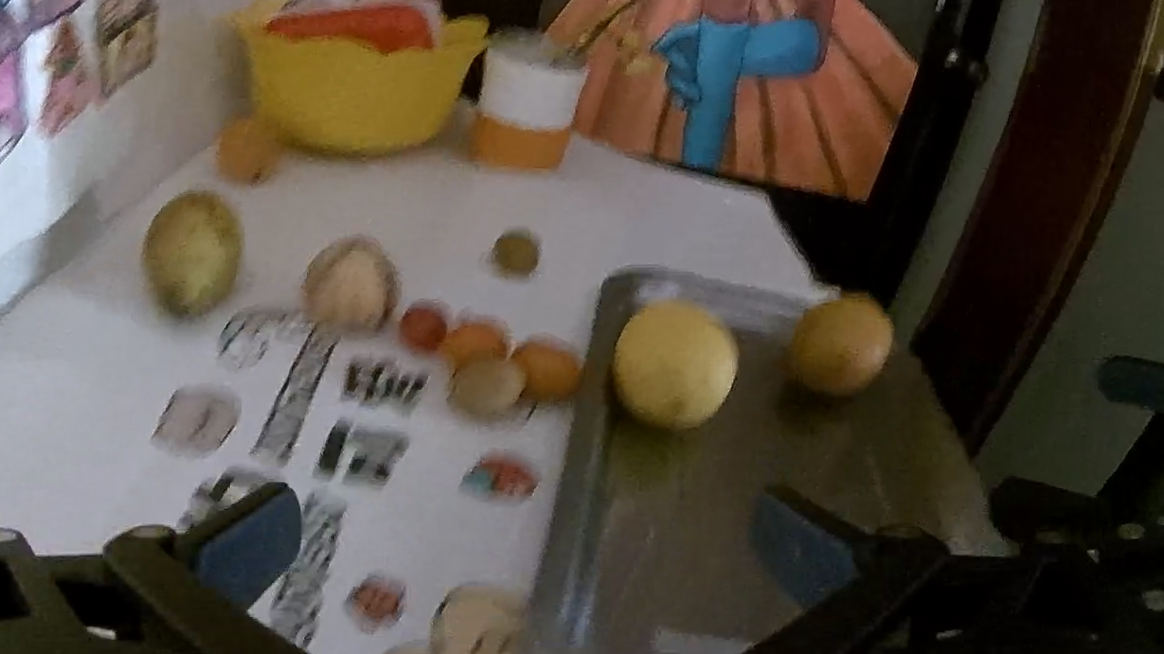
Can you estimate how wide the yellow-green fruit at (673, 357) actually is? Measure in m. 0.056 meters.
depth of the white-and-orange cup
Measure in m. 0.518 meters.
What's the actual width across the white-and-orange cup? Measure in m. 0.076 meters.
